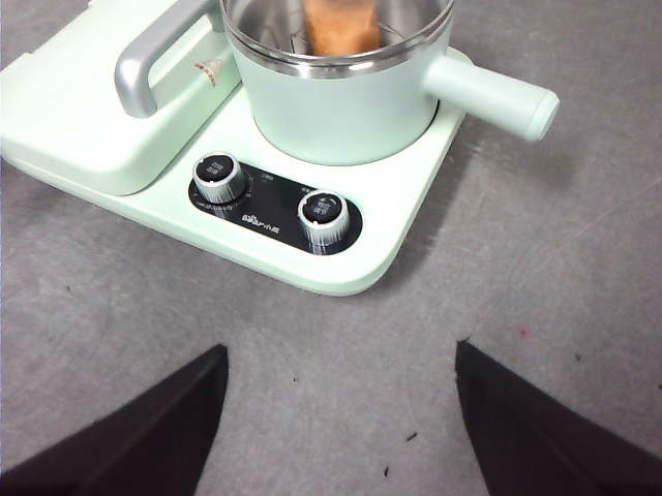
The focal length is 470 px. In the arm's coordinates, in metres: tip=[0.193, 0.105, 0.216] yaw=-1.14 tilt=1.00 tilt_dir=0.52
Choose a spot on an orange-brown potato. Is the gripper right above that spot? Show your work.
Orange-brown potato: at (341, 25)
Spot straight below the gripper: (381, 487)
Gap right in the picture ≈ -0.008 m
Gap up in the picture ≈ 0.257 m
Picture right, in the arm's axes = (cos(yaw), sin(yaw)) = (cos(-1.14), sin(-1.14)) = (0.418, -0.909)
Picture up, in the arm's axes = (-sin(yaw), cos(yaw)) = (0.909, 0.418)
Move = gap right · picture right + gap up · picture up = -0.008 · (0.418, -0.909) + 0.257 · (0.909, 0.418) = (0.230, 0.115) m
New position = tip + move = (0.193, 0.105) + (0.230, 0.115) = (0.423, 0.220) m
Distance to move = √(0.230² + 0.115²) = 0.257 m
Lined up (within 0.02 m)? 0.257 ≥ 0.02, so no
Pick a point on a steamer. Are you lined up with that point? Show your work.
Steamer: at (341, 103)
Spot straight below the gripper: (381, 487)
Gap right in the picture ≈ -0.010 m
Gap up in the picture ≈ 0.201 m
Picture right, in the arm's axes = (cos(yaw), sin(yaw)) = (cos(-1.14), sin(-1.14)) = (0.418, -0.909)
Picture up, in the arm's axes = (-sin(yaw), cos(yaw)) = (0.909, 0.418)
Move = gap right · picture right + gap up · picture up = -0.010 · (0.418, -0.909) + 0.201 · (0.909, 0.418) = (0.179, 0.093) m
New position = tip + move = (0.193, 0.105) + (0.179, 0.093) = (0.372, 0.198) m
Distance to move = √(0.179² + 0.093²) = 0.202 m
Lined up (within 0.02 m)? 0.202 ≥ 0.02, so no
